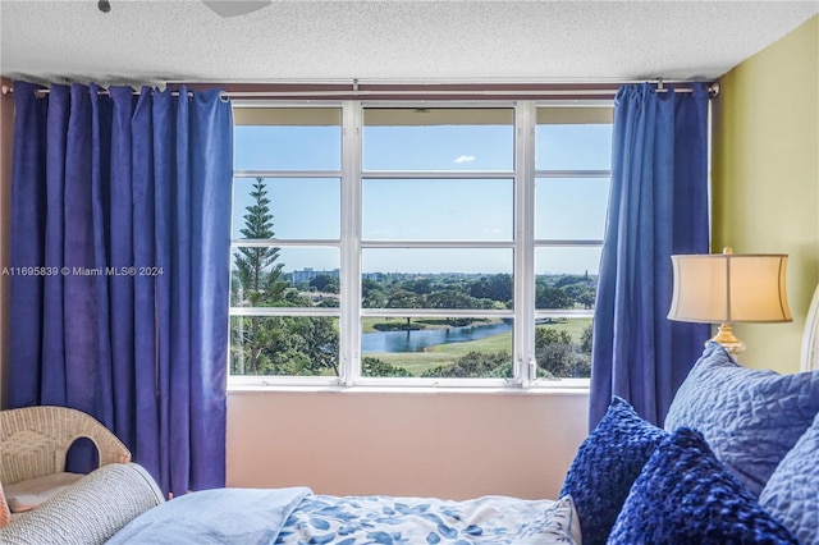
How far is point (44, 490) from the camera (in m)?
2.480
